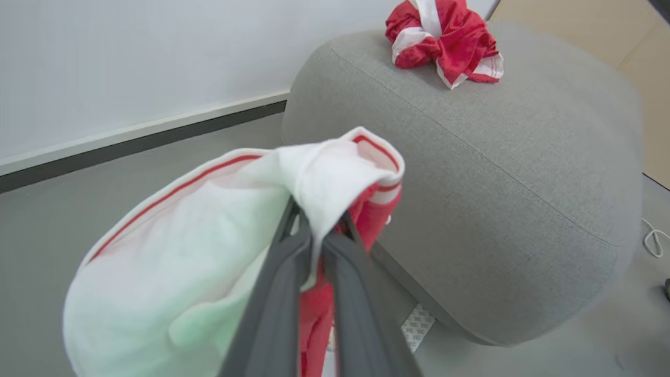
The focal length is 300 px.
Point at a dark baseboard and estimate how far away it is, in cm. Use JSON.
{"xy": [68, 167], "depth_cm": 54.8}
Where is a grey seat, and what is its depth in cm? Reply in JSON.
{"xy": [506, 244], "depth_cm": 35.5}
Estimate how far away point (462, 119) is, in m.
0.40
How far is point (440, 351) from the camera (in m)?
0.50
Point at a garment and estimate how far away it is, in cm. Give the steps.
Location: (436, 31)
Opposite edges: (392, 45), (487, 31)
Size in pixels = √((487 − 392)² + (45 − 31)²) = 96 px
Physical size ≈ 13.1 cm
Distance = focal length × physical size / size in pixels = 300 × 13.1 / 96 = 40.9 cm
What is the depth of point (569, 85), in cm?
51.1
